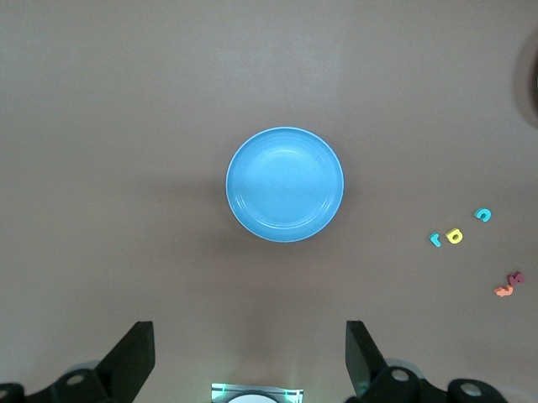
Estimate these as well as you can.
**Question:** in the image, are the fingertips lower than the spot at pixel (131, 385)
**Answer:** No

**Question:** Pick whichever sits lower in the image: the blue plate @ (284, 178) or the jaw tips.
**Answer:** The jaw tips

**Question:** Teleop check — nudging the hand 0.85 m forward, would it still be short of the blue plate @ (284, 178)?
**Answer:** No

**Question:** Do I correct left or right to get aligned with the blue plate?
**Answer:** right

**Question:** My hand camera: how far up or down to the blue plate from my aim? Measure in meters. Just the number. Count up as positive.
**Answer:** +0.073

